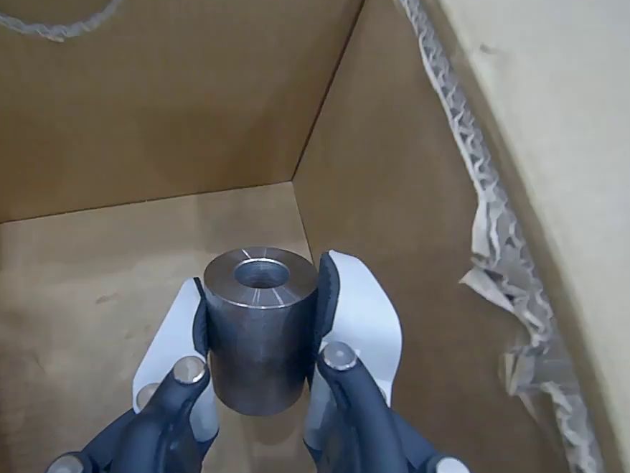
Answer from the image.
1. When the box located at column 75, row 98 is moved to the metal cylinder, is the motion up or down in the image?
down
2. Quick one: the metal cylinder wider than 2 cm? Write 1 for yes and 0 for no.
1
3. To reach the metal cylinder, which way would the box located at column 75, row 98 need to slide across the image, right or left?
right
